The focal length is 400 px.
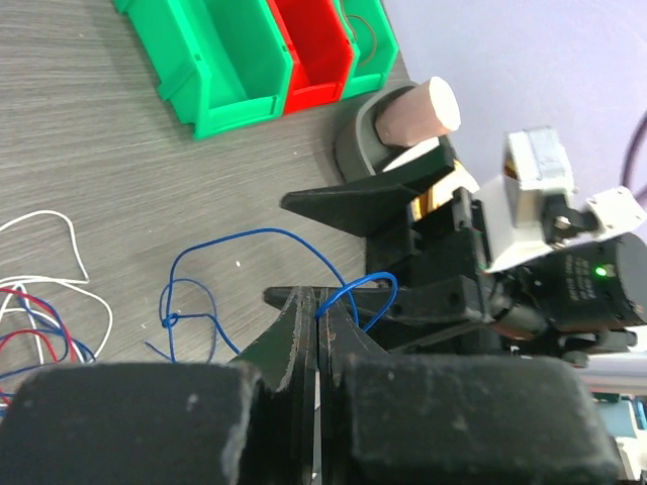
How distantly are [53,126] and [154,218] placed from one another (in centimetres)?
10.7

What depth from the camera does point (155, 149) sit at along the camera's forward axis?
1.245ft

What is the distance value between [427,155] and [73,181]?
0.283 meters

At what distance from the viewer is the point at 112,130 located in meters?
0.355

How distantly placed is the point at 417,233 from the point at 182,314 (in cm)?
22.8

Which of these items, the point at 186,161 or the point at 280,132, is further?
the point at 280,132

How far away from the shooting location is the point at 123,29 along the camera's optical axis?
37.9cm

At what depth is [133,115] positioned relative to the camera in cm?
37.1

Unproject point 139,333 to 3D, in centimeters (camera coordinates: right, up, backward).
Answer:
(-15.9, -7.7, -33.9)

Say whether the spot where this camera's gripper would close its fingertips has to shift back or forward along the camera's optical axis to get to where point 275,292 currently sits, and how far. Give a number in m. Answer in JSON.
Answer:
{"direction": "forward", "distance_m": 0.092}

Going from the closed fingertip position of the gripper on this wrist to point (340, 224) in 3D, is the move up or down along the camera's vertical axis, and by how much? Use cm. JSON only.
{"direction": "up", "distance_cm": 3.4}

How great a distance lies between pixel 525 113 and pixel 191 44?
60.5cm

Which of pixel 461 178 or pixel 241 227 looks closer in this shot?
pixel 241 227

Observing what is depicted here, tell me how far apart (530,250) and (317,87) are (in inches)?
14.35

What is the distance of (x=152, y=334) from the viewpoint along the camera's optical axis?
13.61 inches

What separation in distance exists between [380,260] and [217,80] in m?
0.296

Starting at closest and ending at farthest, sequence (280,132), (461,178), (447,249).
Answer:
(447,249) < (280,132) < (461,178)

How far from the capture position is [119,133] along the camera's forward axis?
1.176 feet

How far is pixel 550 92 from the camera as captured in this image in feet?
2.205

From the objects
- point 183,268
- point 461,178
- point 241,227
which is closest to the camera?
point 183,268

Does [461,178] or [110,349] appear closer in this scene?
[110,349]

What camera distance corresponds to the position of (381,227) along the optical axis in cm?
30.5

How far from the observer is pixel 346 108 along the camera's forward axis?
23.73 inches

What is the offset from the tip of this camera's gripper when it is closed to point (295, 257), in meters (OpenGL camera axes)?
(-0.031, 0.003, -0.329)

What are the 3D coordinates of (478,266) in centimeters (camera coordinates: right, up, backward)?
(8.5, -1.2, -21.7)

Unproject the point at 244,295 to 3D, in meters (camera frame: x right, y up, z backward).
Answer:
(-0.085, -0.054, -0.419)

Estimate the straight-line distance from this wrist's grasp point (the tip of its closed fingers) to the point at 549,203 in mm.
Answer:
126
